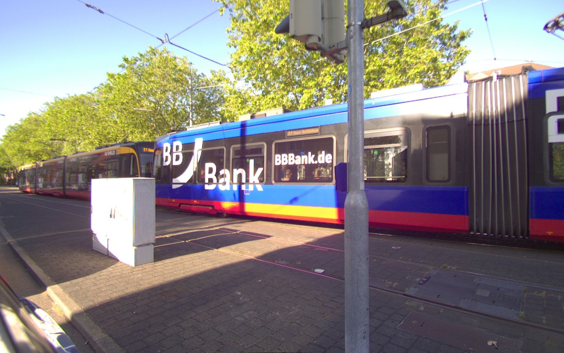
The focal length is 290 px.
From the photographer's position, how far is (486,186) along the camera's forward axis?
557 centimetres

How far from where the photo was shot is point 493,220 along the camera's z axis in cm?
549

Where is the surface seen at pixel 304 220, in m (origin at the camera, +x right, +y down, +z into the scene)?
(0.75, 1.21, 8.18)

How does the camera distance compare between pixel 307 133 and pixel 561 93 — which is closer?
pixel 561 93

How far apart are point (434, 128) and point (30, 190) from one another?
130ft

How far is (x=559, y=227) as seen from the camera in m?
5.11

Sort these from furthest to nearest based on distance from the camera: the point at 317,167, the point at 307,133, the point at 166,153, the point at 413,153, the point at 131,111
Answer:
the point at 131,111 > the point at 166,153 > the point at 317,167 > the point at 413,153 > the point at 307,133

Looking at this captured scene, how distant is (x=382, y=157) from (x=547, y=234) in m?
4.03

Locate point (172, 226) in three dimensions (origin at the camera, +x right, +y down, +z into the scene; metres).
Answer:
(-3.22, 1.51, 9.01)

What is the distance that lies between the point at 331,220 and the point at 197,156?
5477mm

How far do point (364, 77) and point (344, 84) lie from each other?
0.50ft

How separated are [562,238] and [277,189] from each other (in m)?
6.06

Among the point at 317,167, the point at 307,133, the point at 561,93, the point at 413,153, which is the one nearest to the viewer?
the point at 561,93

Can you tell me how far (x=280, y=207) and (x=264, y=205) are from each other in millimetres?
609

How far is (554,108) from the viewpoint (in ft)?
17.0

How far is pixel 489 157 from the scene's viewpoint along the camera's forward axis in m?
5.53

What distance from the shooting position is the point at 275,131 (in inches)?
340

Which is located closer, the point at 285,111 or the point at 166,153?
the point at 285,111

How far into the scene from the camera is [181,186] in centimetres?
1130

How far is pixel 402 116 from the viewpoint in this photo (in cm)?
647

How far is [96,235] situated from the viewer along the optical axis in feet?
24.5

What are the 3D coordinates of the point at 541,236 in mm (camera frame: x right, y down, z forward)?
(4752, 1055, 5274)
